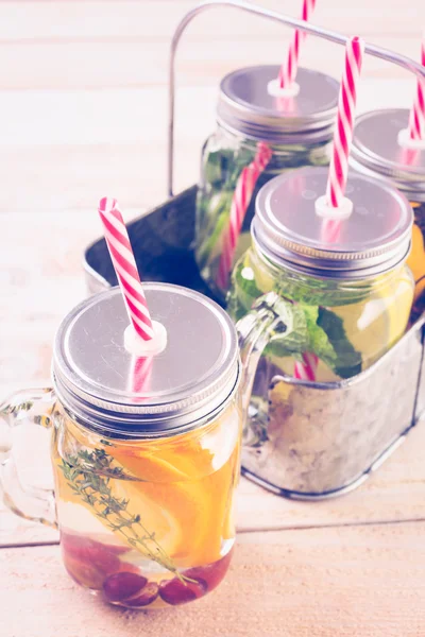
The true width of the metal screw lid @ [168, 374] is 7 centimetres.
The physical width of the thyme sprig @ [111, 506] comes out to 2 centimetres.
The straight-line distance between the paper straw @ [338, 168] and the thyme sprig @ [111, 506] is 17 centimetres.
